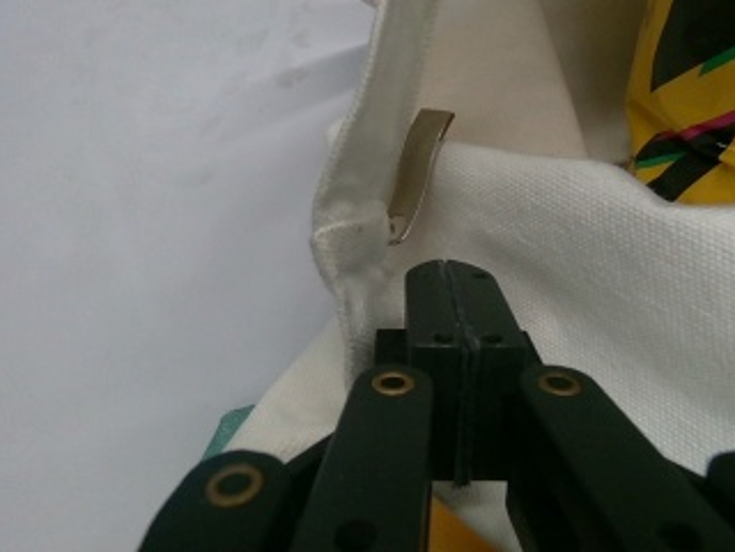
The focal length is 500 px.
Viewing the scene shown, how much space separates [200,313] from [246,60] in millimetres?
110

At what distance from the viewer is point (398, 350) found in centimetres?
8.9

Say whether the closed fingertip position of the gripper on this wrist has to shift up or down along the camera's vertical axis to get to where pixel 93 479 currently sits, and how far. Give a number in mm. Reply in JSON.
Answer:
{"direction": "down", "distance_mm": 43}

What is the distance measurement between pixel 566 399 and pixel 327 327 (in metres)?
0.08

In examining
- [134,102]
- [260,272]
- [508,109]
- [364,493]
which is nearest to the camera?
[364,493]

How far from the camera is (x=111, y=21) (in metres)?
0.22

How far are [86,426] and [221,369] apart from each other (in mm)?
37

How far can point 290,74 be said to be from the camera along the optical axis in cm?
19.4

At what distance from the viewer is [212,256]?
0.16 meters

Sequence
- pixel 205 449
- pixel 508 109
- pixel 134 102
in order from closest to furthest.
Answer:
pixel 205 449, pixel 508 109, pixel 134 102

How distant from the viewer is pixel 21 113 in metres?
0.20

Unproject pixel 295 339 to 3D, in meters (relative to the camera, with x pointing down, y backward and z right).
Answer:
(0.018, -0.140, -0.020)

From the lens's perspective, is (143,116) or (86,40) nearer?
(143,116)

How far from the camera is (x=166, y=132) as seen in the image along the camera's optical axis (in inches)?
7.30

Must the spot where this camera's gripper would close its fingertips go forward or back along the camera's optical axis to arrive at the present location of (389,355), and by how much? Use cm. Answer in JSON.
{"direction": "back", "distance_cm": 2.4}

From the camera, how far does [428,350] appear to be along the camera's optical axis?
0.08m

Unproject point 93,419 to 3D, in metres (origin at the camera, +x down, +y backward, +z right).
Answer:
(0.038, -0.135, -0.072)

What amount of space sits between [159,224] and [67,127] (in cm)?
6.6

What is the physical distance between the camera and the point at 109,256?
0.16 metres

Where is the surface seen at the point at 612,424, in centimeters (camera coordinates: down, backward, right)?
(1.9, -6.1, 3.1)

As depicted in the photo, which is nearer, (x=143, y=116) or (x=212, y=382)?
(x=212, y=382)

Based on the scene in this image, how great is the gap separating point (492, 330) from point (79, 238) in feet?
0.47

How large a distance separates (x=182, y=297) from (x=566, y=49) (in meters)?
0.16

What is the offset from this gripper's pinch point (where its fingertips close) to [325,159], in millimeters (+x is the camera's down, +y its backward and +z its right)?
(-47, -57, -30)

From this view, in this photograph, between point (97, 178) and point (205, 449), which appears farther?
point (97, 178)

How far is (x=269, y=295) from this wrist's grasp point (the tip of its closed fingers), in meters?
0.06

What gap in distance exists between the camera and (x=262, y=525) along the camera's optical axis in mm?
51
